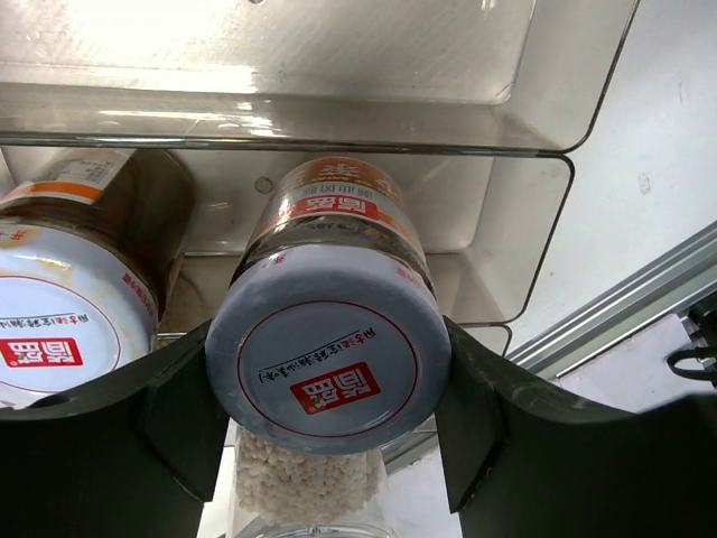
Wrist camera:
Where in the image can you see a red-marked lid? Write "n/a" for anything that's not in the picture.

column 328, row 348

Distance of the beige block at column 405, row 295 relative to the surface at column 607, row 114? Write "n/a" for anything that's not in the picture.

n/a

